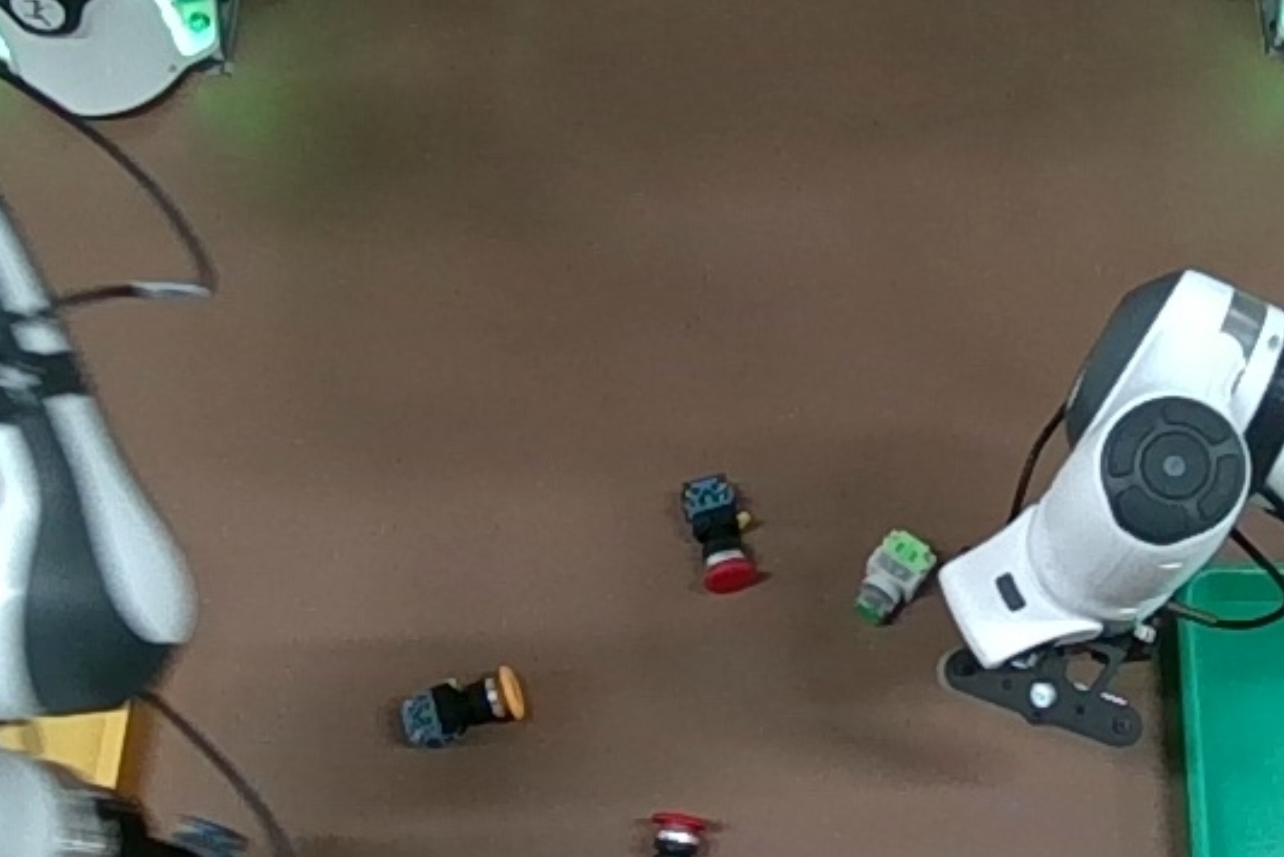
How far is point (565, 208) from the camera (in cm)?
124.0
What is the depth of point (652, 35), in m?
1.289
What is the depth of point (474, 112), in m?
1.279
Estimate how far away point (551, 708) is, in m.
1.102
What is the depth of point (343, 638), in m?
1.128
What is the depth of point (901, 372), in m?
1.190
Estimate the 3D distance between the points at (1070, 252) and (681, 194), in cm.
30.7
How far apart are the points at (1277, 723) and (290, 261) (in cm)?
81.7
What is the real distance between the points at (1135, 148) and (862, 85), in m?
0.224
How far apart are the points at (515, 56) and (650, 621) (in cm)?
50.4
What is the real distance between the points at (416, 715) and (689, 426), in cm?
29.5
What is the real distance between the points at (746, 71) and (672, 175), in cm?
11.5
